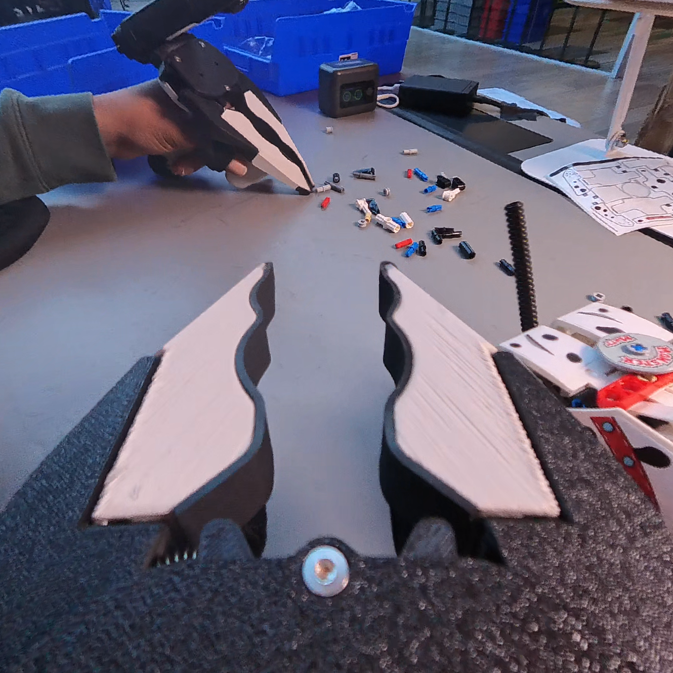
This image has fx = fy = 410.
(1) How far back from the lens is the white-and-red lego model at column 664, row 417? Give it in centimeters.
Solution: 12.2 cm
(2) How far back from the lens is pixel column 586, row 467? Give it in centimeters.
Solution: 7.1 cm
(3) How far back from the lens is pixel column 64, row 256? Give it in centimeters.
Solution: 31.4 cm
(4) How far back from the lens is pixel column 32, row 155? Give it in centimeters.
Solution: 31.3 cm
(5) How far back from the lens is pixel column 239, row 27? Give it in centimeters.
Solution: 67.6 cm
